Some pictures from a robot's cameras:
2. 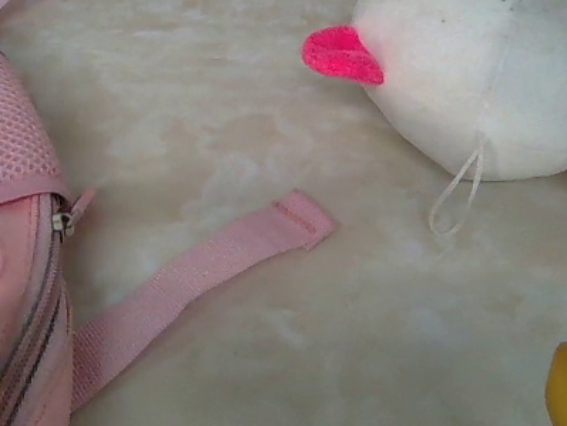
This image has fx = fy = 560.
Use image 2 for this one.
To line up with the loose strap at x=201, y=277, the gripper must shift left.
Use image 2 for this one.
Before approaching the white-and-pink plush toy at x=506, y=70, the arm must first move 0.09 m to the right and 0.01 m up.
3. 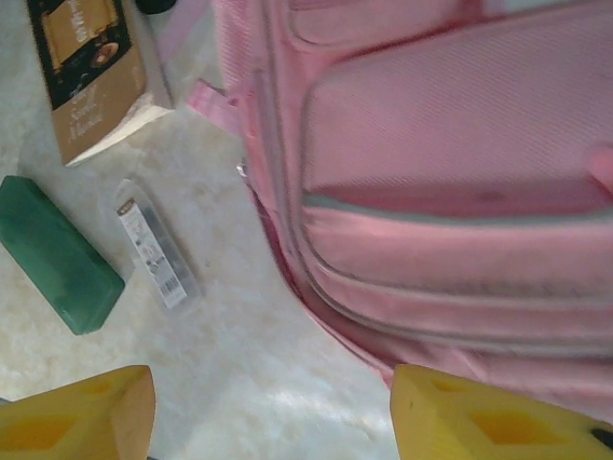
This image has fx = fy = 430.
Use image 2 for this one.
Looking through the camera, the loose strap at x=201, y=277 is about 0.21 m away.
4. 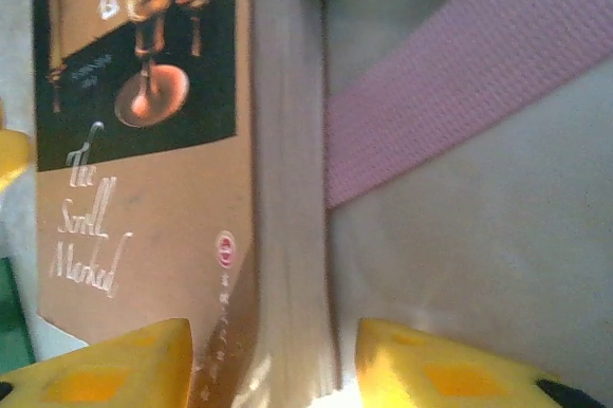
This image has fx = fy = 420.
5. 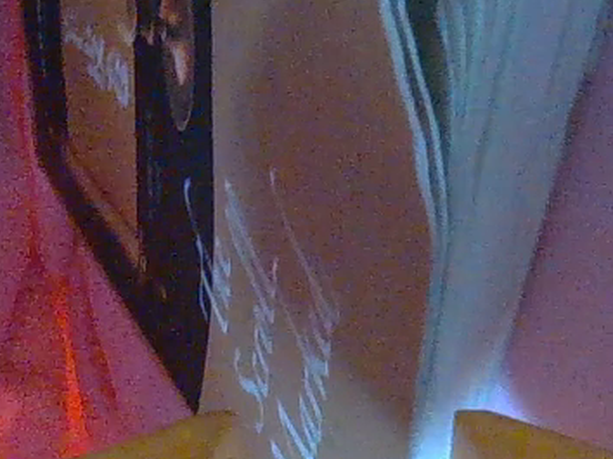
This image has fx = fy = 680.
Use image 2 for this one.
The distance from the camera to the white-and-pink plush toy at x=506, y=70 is 0.20 m.
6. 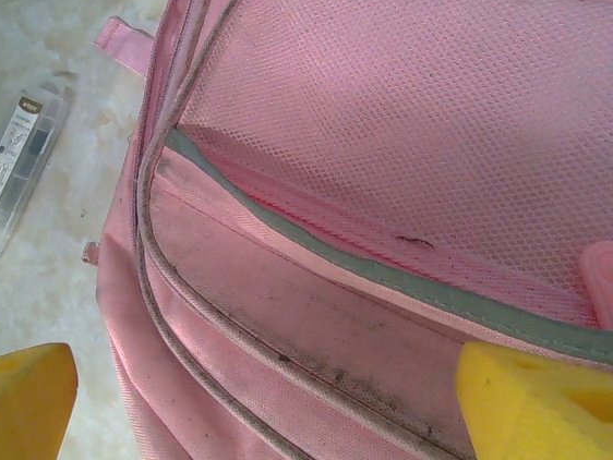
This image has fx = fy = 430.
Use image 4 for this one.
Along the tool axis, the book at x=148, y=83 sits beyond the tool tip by 0.05 m.
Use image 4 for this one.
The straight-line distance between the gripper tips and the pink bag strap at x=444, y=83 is 0.07 m.
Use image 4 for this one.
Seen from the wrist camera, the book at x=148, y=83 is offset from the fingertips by 0.04 m to the left.
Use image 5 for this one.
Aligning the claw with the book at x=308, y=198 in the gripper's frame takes 0.01 m to the left and 0.03 m up.
